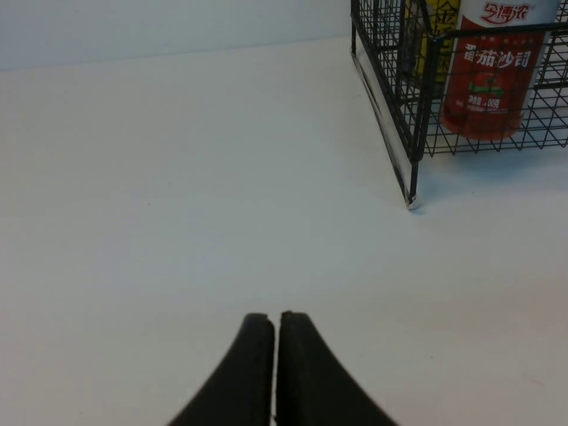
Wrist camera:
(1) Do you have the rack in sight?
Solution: yep
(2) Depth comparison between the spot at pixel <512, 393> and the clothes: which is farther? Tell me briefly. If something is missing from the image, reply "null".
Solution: null
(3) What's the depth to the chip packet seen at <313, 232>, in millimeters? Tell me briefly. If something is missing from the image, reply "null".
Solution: null
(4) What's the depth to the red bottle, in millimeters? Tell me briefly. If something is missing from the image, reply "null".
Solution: The camera is 301 millimeters from the red bottle.
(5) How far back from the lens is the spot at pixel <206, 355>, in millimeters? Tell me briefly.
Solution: Maybe 271 millimeters.
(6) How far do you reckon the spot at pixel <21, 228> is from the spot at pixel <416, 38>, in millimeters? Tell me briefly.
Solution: Somewhere around 280 millimeters.
